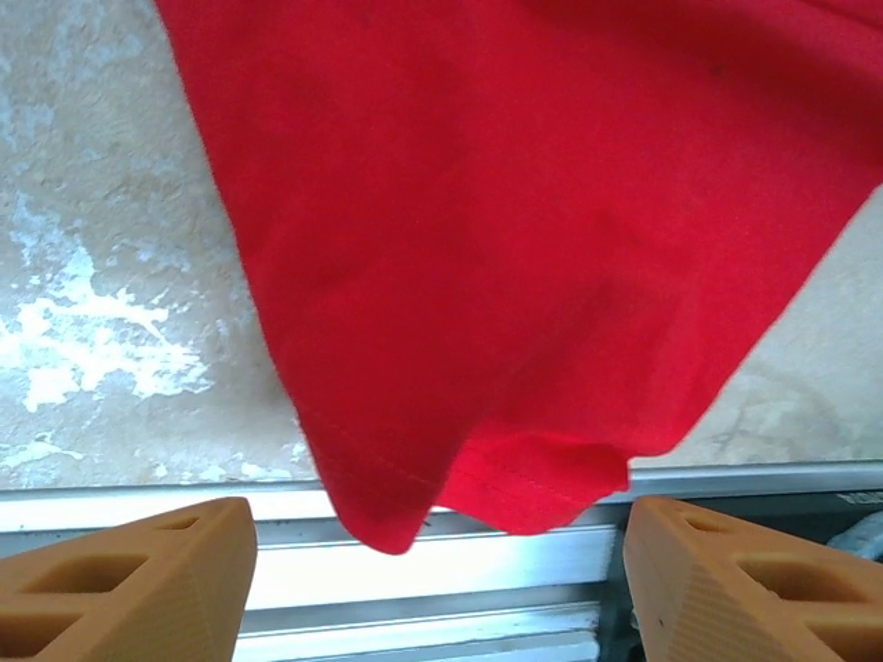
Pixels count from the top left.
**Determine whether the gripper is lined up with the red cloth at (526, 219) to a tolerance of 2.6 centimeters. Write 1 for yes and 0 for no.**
0

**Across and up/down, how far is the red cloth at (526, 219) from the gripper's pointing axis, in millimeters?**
right: 20 millimeters and up: 36 millimeters

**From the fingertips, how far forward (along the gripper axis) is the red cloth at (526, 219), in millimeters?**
about 63 millimeters

